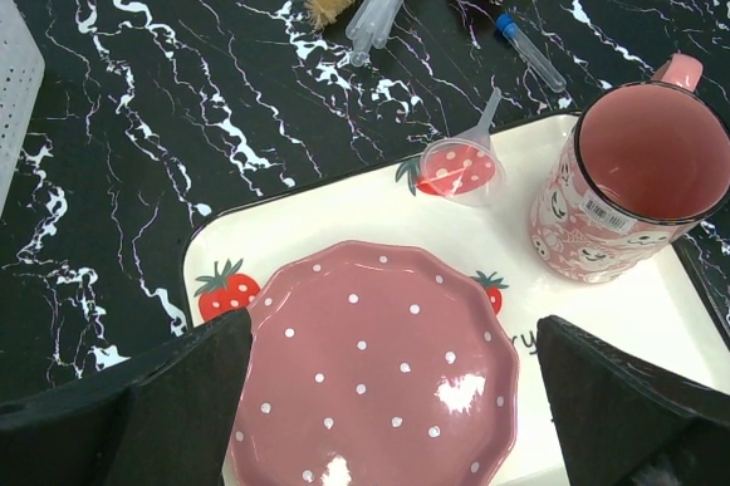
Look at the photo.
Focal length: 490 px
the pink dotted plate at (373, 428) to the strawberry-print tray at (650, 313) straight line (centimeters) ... 20.9
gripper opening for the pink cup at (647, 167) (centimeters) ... 8.3
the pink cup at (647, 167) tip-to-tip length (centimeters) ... 13.2
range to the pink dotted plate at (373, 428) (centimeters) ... 31.9
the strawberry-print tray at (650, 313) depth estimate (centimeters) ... 34.5
